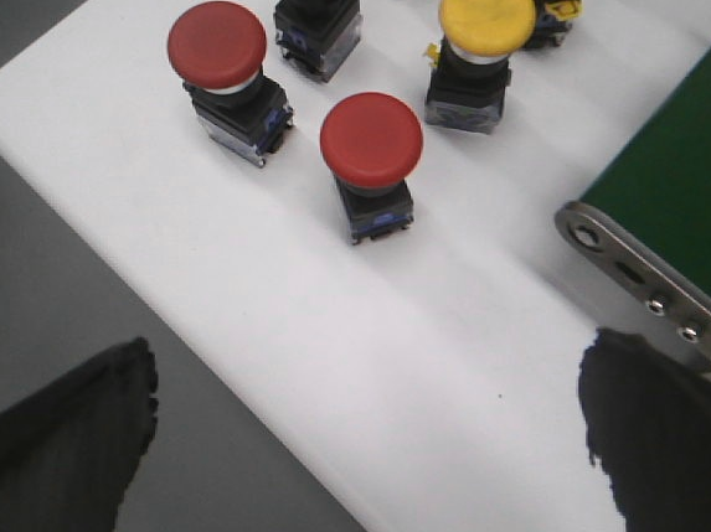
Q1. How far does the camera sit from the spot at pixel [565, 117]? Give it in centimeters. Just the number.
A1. 30.0

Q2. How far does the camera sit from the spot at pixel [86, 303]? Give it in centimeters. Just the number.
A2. 104.5

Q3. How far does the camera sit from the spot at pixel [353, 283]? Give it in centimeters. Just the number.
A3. 28.0

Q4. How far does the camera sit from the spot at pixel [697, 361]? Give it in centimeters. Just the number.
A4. 26.8

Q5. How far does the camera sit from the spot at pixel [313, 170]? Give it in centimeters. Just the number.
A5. 29.5

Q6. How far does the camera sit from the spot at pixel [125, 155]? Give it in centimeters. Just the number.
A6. 29.8

